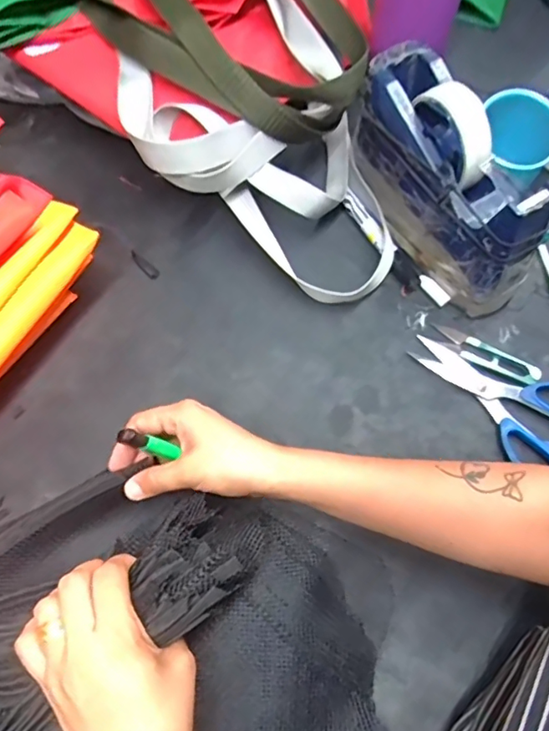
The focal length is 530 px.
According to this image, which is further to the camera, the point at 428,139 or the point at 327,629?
the point at 428,139

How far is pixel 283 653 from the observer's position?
347 mm

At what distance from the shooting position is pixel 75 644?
271 mm

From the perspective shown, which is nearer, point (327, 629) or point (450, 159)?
point (327, 629)

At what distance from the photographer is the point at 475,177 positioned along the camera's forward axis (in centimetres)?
44.1

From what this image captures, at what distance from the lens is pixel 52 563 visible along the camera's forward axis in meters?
0.394

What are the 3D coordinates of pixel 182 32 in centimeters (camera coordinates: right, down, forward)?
(-7.2, -26.5, 47.0)

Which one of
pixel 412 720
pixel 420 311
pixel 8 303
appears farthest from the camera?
pixel 420 311

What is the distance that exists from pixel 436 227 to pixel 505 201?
0.056 meters

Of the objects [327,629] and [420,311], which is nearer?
[327,629]

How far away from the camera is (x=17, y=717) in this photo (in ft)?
0.971

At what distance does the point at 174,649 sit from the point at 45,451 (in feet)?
0.736

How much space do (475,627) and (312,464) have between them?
0.610ft

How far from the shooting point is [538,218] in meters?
0.402

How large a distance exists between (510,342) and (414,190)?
160 mm

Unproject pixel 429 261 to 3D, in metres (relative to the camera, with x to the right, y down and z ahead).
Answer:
(0.142, -0.092, 0.490)

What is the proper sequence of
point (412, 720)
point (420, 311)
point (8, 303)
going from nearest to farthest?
point (412, 720), point (8, 303), point (420, 311)

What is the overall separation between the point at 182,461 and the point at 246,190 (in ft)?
0.885

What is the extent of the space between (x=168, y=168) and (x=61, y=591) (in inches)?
13.24

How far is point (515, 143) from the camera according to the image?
1.687 feet

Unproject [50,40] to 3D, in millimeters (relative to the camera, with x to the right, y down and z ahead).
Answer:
(-193, -278, 512)

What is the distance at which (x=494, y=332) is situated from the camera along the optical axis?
1.592ft

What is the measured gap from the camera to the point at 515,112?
0.492 meters
